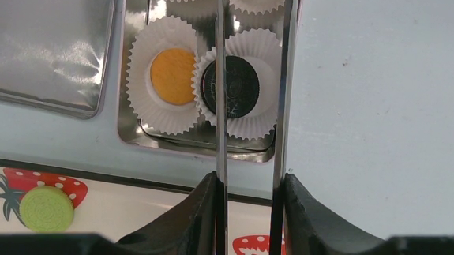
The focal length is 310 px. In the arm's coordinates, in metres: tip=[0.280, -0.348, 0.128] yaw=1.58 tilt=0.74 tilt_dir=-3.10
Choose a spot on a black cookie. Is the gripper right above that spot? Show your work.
Black cookie: at (233, 86)
Going straight down, the gripper lands at: (256, 151)
Gap right in the image ≈ -0.017 m
Gap up in the image ≈ 0.049 m
Image right, in the arm's axes = (cos(yaw), sin(yaw)) = (cos(1.58), sin(1.58)) = (-0.009, 1.000)
Image up, in the arm's axes = (-sin(yaw), cos(yaw)) = (-1.000, -0.009)
Move = gap right × image right + gap up × image up = -0.017 × (-0.009, 1.000) + 0.049 × (-1.000, -0.009) = (-0.049, -0.017) m
New position = tip + move = (0.280, -0.348) + (-0.049, -0.017) = (0.231, -0.365) m
Distance to move = √((-0.049)² + (-0.017)²) = 0.052 m
Lined up (within 0.02 m)? 0.052 ≥ 0.02, so no
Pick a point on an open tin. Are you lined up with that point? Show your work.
Open tin: at (130, 123)
Going straight down, the gripper lands at: (256, 151)
Gap right in the image ≈ -0.090 m
Gap up in the image ≈ 0.024 m
Image right, in the arm's axes = (cos(yaw), sin(yaw)) = (cos(1.58), sin(1.58)) = (-0.009, 1.000)
Image up, in the arm's axes = (-sin(yaw), cos(yaw)) = (-1.000, -0.009)
Move = gap right × image right + gap up × image up = -0.090 × (-0.009, 1.000) + 0.024 × (-1.000, -0.009) = (-0.023, -0.090) m
New position = tip + move = (0.280, -0.348) + (-0.023, -0.090) = (0.257, -0.438) m
Distance to move = √((-0.023)² + (-0.090)²) = 0.093 m
Lined up (within 0.02 m)? 0.093 ≥ 0.02, so no
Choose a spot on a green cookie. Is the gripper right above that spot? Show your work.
Green cookie: at (45, 208)
Going straight down, the gripper lands at: (256, 151)
Gap right in the image ≈ -0.182 m
Gap up in the image ≈ -0.052 m
Image right, in the arm's axes = (cos(yaw), sin(yaw)) = (cos(1.58), sin(1.58)) = (-0.009, 1.000)
Image up, in the arm's axes = (-sin(yaw), cos(yaw)) = (-1.000, -0.009)
Move = gap right × image right + gap up × image up = -0.182 × (-0.009, 1.000) + (-0.052) × (-1.000, -0.009) = (0.054, -0.182) m
New position = tip + move = (0.280, -0.348) + (0.054, -0.182) = (0.334, -0.530) m
Distance to move = √(0.054² + (-0.182)²) = 0.190 m
Lined up (within 0.02 m)? 0.190 ≥ 0.02, so no
